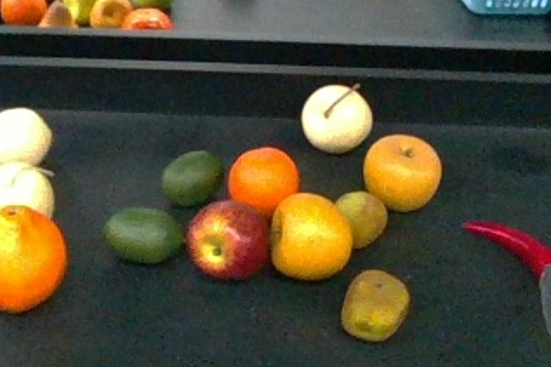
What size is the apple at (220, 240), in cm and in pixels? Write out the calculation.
True size ≈ 8.1 cm
Edges: (186, 240), (268, 240)
Size in pixels = 268 − 186 = 82 px
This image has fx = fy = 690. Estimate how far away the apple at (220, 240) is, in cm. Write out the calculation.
Distance from the camera = focal length × true size ÷ size in pixels = 690 × 8.1 ÷ 82 = 68.2 cm
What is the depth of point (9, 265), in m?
0.627
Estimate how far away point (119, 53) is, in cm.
110.9
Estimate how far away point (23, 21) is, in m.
1.263
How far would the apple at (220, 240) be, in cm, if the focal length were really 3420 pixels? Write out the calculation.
Distance from the camera = focal length × true size ÷ size in pixels = 3420 × 8.1 ÷ 82 = 337.8 cm
